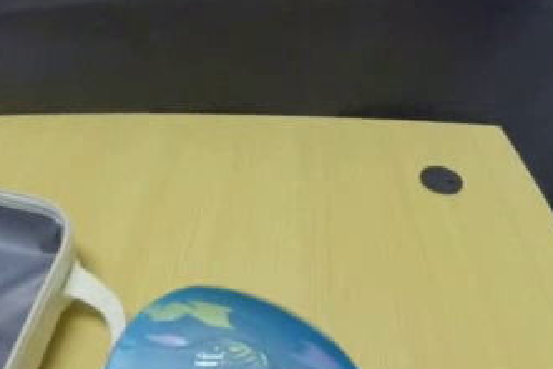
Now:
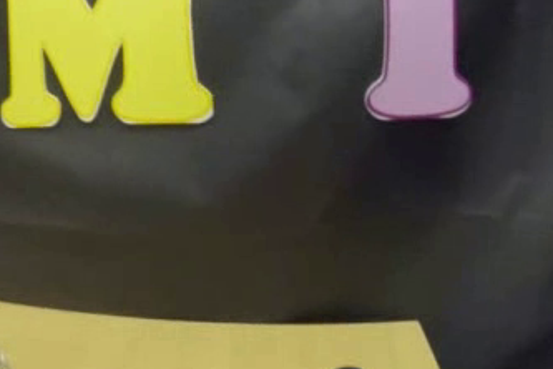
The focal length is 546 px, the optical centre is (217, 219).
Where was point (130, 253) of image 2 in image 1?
[173, 32]
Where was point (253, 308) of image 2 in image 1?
[317, 97]
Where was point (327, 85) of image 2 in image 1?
out of view
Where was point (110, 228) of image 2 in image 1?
[149, 3]
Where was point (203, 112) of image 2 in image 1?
out of view
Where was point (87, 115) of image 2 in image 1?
out of view
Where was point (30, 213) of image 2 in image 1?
out of view
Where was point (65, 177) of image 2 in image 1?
out of view
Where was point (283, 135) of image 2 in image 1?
out of view
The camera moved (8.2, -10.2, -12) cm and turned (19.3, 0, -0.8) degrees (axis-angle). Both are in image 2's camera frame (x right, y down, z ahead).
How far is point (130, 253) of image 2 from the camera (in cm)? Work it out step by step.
Same point in image 1: (173, 32)
Lens distortion: too large to triangulate
Estimated depth ≈ 86.6 cm
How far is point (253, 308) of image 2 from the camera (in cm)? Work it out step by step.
Same point in image 1: (317, 97)
Lens distortion: too large to triangulate
Estimated depth ≈ 87.9 cm
